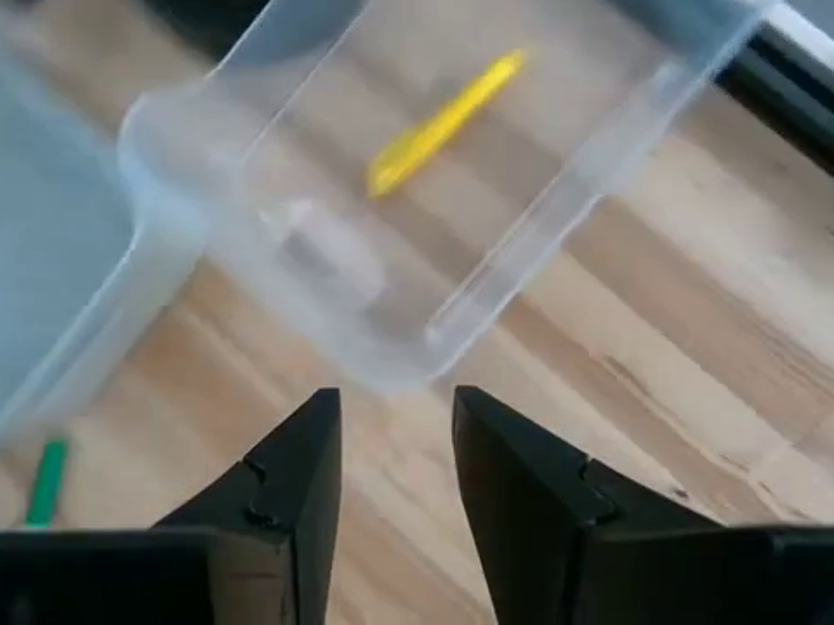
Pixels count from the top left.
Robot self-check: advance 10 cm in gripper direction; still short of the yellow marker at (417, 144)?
yes

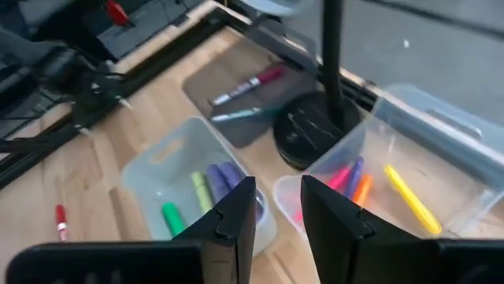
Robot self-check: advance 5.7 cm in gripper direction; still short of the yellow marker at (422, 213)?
yes

